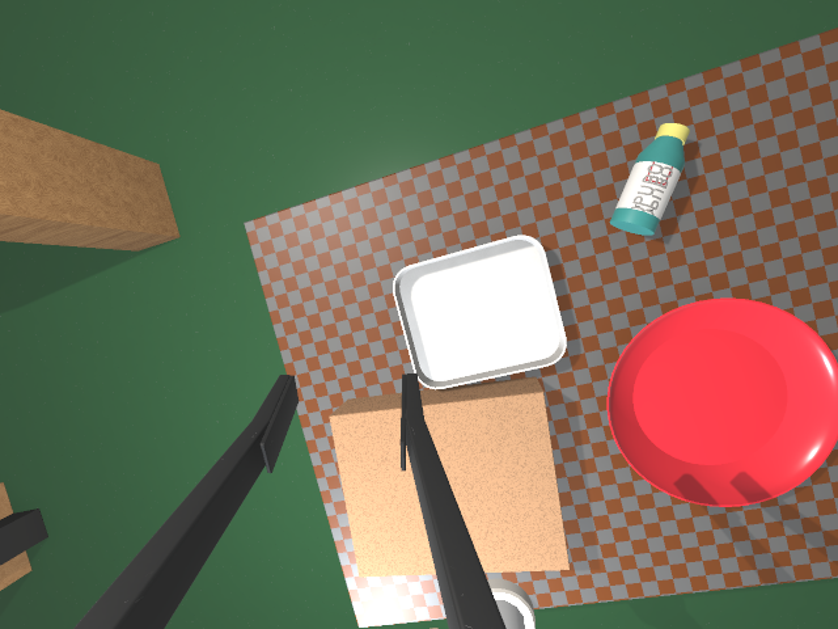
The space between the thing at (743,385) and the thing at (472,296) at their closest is 58 mm.
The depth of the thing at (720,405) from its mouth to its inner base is 26 mm.
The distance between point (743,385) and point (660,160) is 280 mm.
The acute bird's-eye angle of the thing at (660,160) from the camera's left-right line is 70°.
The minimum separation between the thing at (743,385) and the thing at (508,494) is 72 mm.
